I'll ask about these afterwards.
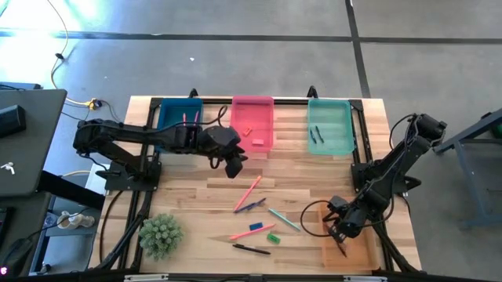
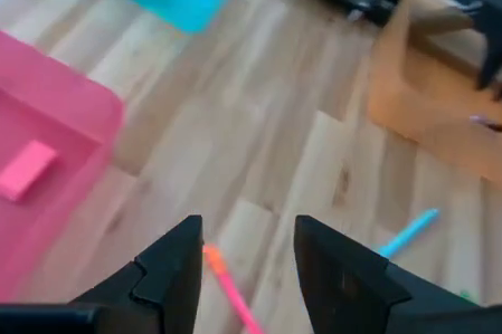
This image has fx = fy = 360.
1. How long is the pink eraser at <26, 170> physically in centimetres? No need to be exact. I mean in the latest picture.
~5 centimetres
